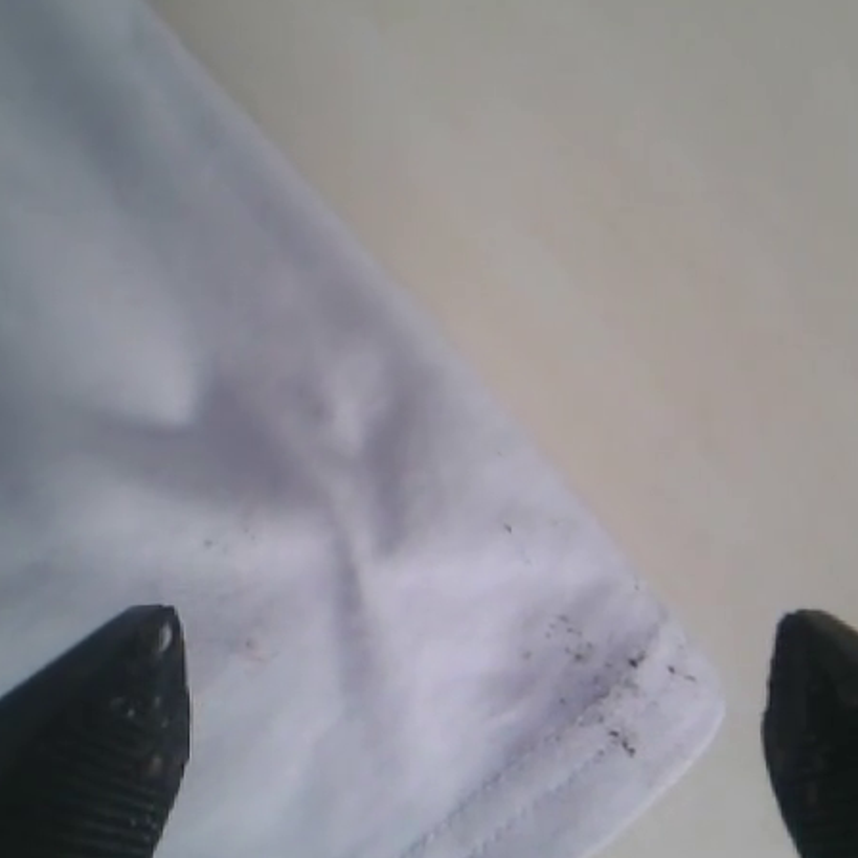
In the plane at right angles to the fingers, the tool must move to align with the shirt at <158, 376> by 0.05 m left and 0.02 m up.
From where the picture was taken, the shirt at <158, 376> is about 0.15 m away.
